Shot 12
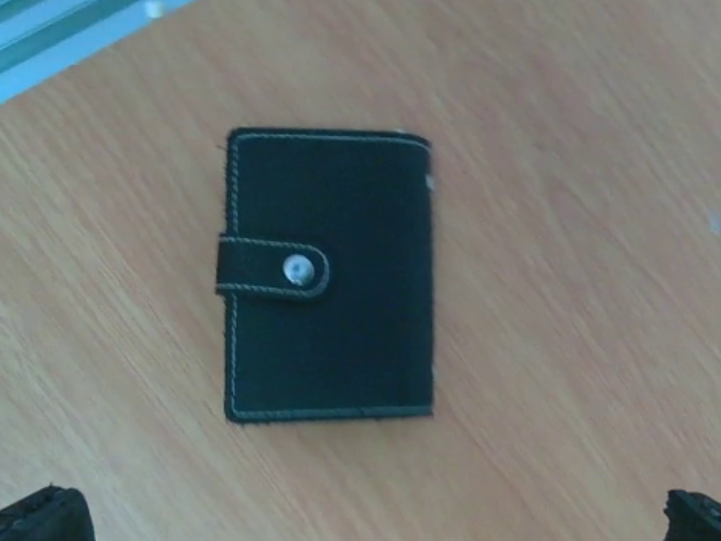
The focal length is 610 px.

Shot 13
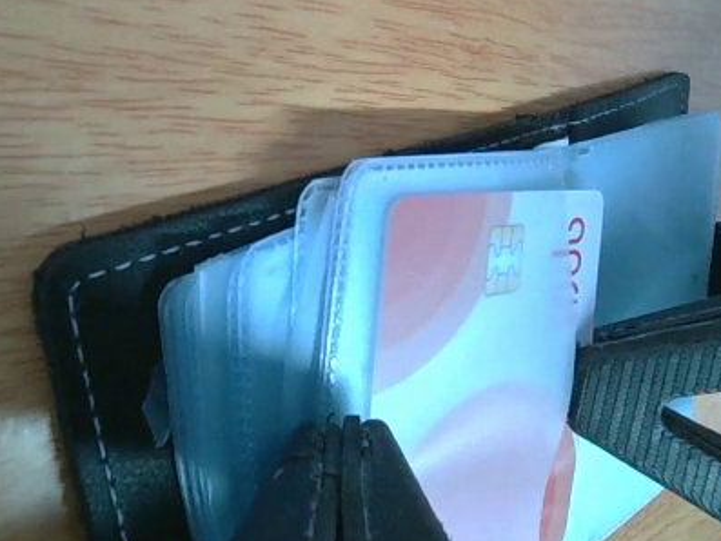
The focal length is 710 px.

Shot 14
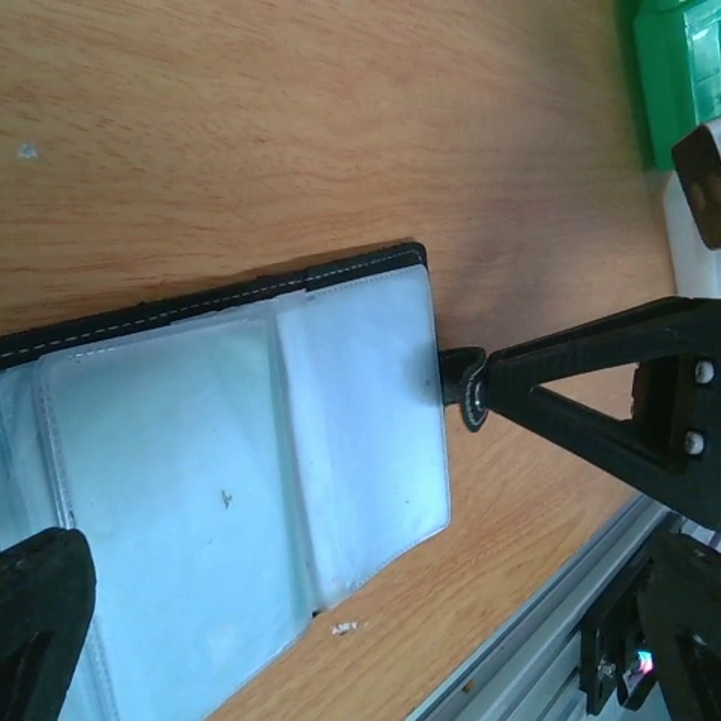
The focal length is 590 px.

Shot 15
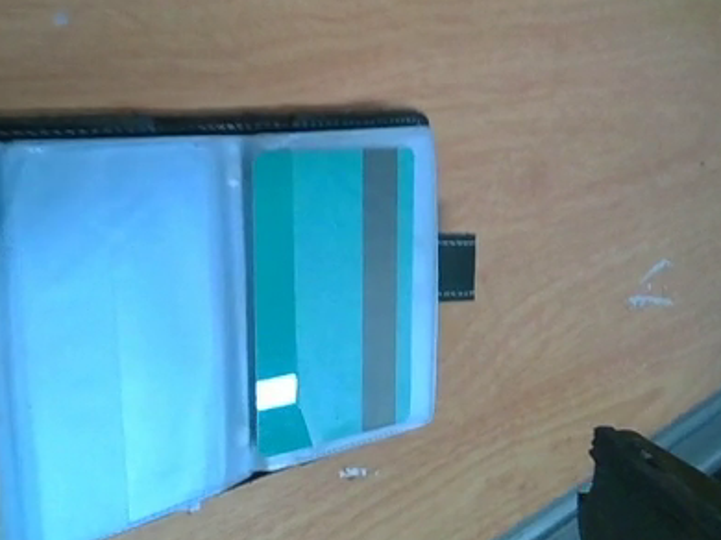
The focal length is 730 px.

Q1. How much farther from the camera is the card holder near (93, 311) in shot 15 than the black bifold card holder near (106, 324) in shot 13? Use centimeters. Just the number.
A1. 9

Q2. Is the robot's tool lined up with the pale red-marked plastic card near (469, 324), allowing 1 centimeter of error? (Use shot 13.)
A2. No.

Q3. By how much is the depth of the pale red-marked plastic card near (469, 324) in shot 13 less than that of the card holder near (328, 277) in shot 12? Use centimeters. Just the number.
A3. 11

